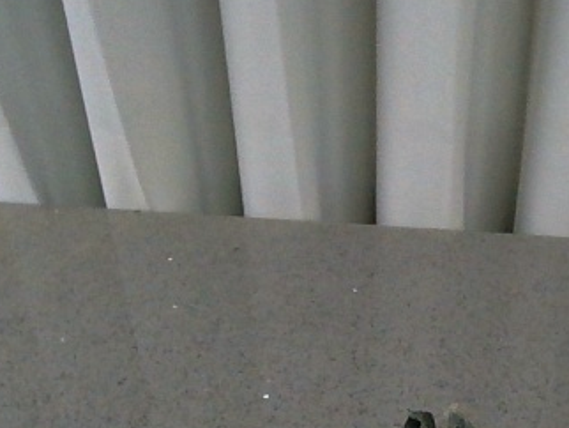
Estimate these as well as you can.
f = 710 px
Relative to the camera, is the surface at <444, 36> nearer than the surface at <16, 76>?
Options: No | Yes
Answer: Yes
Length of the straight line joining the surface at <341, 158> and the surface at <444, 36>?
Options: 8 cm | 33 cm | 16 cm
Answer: 16 cm
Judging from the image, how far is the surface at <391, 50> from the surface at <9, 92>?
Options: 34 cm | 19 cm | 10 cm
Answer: 34 cm
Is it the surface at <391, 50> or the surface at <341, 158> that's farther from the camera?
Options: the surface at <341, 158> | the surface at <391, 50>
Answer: the surface at <341, 158>
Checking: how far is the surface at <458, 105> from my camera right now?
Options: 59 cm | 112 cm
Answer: 59 cm
